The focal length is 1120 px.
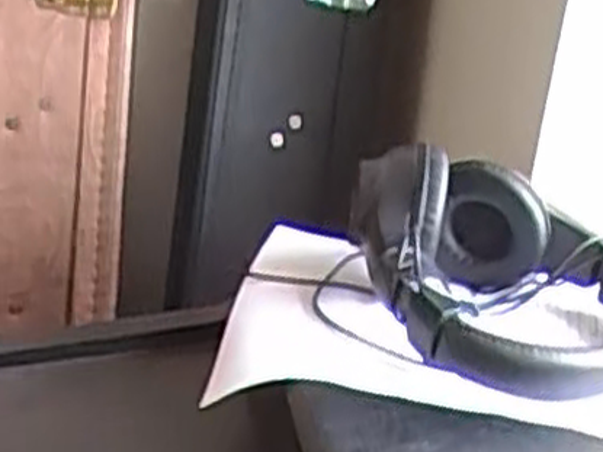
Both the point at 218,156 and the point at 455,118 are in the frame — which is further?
the point at 455,118

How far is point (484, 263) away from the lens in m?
0.72

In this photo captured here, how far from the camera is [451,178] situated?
683mm

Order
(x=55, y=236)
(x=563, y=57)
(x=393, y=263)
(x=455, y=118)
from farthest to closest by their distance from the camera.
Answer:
(x=455, y=118) → (x=55, y=236) → (x=563, y=57) → (x=393, y=263)

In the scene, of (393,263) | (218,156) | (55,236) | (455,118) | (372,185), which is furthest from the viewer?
(455,118)

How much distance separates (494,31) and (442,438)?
795 mm

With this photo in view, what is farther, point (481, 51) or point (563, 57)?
point (481, 51)

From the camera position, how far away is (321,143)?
44.70 inches

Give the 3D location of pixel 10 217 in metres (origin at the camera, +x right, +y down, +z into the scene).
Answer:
(-0.263, -0.008, 1.025)

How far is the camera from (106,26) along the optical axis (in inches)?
43.01

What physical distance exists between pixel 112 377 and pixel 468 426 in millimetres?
248

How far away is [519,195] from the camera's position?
0.69m

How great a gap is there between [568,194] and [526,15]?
0.48m

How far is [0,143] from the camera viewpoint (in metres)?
1.02

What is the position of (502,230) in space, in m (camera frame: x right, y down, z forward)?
(0.128, 0.003, 0.710)

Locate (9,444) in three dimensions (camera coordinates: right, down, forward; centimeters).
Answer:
(-16.3, 12.2, 63.6)

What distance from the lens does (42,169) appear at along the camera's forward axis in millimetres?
1035

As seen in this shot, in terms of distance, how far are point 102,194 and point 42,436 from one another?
458 mm

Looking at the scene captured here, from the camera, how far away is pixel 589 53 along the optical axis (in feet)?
2.68

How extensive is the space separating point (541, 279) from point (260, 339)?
7.02 inches

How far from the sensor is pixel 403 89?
119.8 centimetres

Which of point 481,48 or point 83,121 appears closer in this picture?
point 83,121
